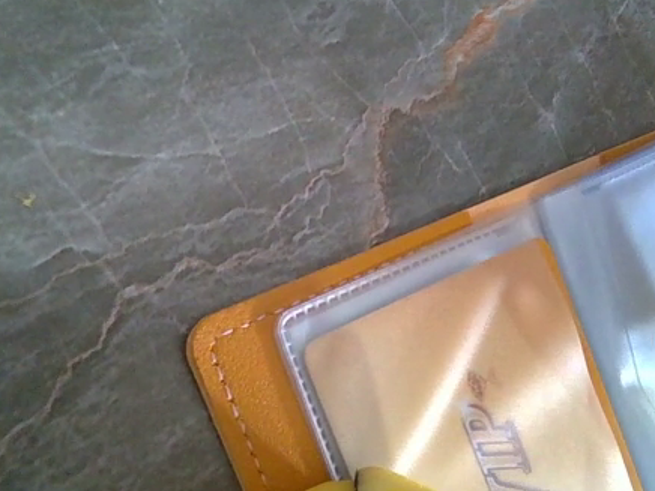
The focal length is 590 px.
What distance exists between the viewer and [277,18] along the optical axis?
0.103 meters

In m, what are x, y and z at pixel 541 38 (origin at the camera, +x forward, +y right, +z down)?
(0.134, 0.049, -0.047)

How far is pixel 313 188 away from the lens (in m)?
0.101

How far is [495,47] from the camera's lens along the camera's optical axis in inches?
4.99

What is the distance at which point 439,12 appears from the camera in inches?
4.74

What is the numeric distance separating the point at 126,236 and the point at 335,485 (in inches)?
1.84

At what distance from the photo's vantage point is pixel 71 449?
7.9 centimetres

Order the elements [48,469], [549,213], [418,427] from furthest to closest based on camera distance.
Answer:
[549,213]
[418,427]
[48,469]

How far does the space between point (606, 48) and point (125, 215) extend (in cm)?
12.2

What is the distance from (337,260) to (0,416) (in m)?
0.054

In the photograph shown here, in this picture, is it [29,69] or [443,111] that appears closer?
[29,69]

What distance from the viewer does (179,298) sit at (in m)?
0.088

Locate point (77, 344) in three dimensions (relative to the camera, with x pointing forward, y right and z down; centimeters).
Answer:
(8.1, -3.4, 1.4)

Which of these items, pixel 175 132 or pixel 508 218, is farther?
pixel 508 218

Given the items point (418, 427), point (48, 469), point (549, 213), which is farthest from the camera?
point (549, 213)

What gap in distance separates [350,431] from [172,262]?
0.039 metres

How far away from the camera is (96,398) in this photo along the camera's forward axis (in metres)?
0.081

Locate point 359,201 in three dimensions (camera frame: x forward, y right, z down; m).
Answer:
(0.105, 0.006, -0.008)

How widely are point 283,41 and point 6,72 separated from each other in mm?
42

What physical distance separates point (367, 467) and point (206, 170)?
0.055m

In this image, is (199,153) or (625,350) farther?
(625,350)

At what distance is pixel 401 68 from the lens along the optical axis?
0.114m

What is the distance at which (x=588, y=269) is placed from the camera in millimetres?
126
